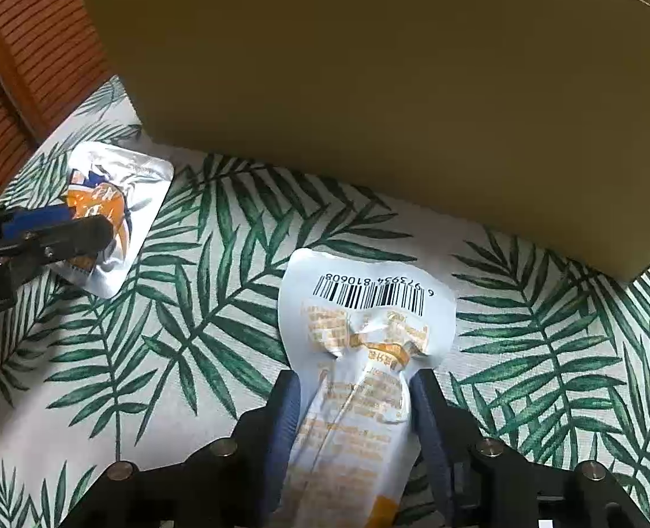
The camera is separated from point x=262, y=462 by 7.4 cm.
In this image, the depth of point x=190, y=120 is roughly 18.3 cm.
Of point x=357, y=312 and point x=266, y=221, the one with the larger depth is point x=266, y=221.
Measured point to point, point x=190, y=120 and point x=266, y=221 are 8.1 cm apart.
